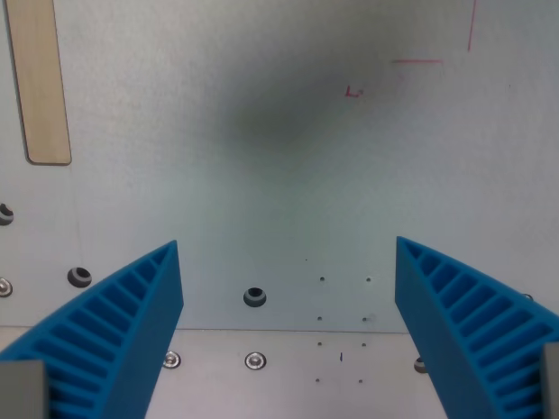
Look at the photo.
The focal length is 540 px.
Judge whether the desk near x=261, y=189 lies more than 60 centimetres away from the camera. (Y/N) N
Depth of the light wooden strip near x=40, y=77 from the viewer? Roughly 36.4 centimetres from the viewpoint.
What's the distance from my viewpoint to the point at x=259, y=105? It's roughly 37.1 centimetres from the lens.
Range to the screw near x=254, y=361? It's about 43.8 centimetres away.
